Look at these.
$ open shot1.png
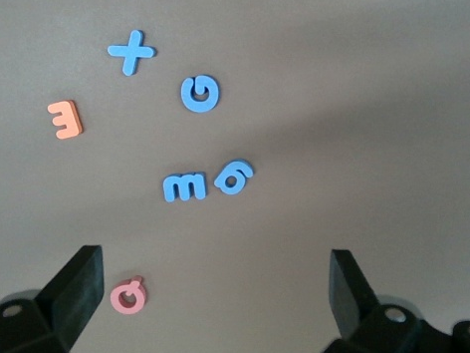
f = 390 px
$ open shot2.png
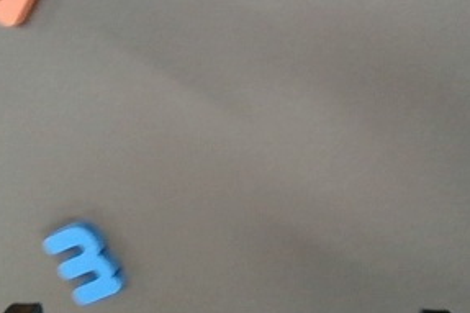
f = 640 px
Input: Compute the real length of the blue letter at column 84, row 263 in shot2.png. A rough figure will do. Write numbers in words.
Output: four centimetres
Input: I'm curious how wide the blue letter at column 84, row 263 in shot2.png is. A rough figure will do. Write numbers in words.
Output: three centimetres
